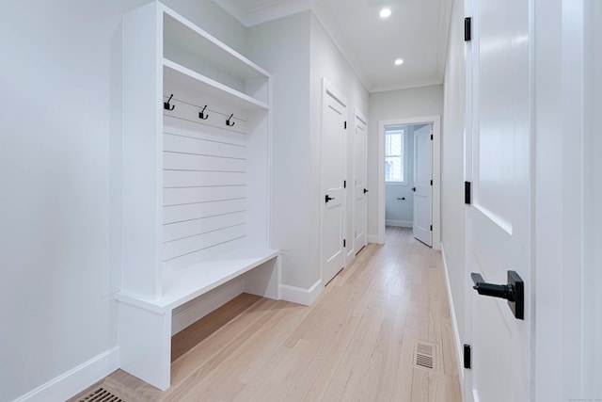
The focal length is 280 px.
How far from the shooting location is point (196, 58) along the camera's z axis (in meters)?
2.22

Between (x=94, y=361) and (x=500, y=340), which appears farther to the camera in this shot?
(x=94, y=361)

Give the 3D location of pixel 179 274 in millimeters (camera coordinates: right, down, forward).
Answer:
(-885, 533, 2055)

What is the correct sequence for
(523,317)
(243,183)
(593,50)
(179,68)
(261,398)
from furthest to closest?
(243,183) > (179,68) > (261,398) > (523,317) > (593,50)

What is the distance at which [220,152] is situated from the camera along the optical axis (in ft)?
8.26

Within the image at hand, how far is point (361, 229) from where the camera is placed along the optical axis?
468cm

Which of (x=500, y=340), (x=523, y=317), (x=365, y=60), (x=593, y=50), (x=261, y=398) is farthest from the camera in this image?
(x=365, y=60)

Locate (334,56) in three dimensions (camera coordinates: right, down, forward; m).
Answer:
(0.38, -1.67, 3.26)

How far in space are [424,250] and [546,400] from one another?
4.55 m

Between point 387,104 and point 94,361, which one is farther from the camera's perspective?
point 387,104

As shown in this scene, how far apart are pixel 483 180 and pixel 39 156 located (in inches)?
77.8

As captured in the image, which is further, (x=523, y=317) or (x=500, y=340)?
(x=500, y=340)

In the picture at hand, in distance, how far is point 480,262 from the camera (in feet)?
3.49

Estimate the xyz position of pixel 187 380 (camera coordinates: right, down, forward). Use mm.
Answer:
(-661, 1048, 1650)

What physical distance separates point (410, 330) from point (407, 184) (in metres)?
5.22

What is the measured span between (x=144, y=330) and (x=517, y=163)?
75.4 inches

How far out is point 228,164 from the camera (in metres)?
2.61

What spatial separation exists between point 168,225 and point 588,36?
2185 millimetres

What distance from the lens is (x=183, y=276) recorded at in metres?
2.02

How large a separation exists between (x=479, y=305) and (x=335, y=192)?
2.27 meters

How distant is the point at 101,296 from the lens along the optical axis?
5.47 ft

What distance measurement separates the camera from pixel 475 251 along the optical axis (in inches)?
46.0

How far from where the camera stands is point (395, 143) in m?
7.08
